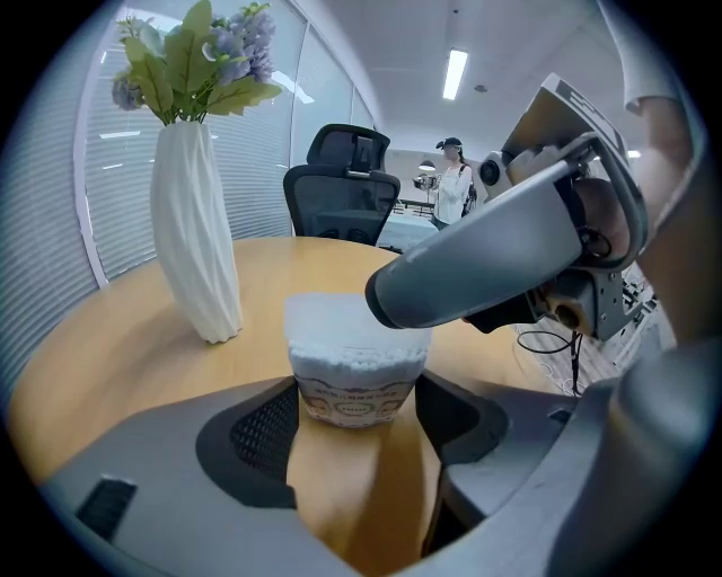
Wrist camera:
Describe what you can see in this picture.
A gripper's jaws are around a pale tub with printing near its bottom on a wooden surface, with a white vase of flowers, another gripper-like device, a black mesh chair and a person in the background of an office-like room.
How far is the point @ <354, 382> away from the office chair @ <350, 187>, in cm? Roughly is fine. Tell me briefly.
~71 centimeters
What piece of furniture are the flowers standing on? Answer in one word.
Table
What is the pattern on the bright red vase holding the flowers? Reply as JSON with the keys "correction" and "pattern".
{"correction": "The vase is white, not bright red", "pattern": "twisting vertical ridges"}
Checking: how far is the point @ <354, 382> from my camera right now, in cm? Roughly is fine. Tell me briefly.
Roughly 7 centimeters from the viewpoint.
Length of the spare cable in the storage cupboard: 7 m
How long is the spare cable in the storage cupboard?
7 m long
